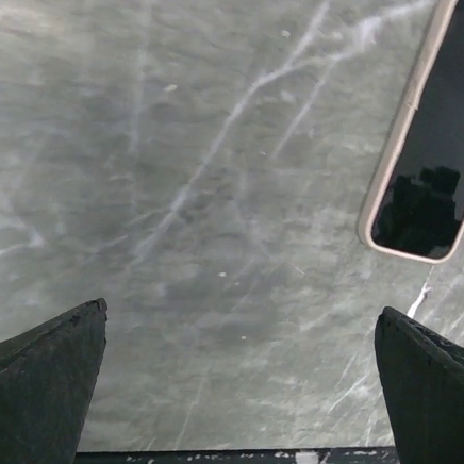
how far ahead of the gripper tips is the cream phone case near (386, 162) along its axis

12.6 cm

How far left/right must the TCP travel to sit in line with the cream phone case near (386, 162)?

right 7.7 cm

